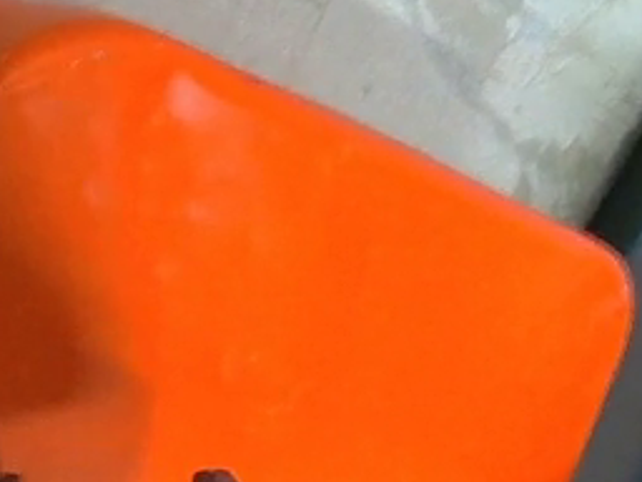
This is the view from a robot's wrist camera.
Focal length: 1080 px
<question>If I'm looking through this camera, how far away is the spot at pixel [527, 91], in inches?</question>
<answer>Approx. 13.3 inches</answer>
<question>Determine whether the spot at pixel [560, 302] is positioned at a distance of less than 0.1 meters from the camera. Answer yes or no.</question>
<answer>No</answer>
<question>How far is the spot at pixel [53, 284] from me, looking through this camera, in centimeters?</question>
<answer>Approx. 14.0 centimeters</answer>
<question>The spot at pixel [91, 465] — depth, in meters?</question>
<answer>Approx. 0.152 meters</answer>
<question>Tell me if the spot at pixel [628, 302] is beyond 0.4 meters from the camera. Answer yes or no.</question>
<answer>No</answer>
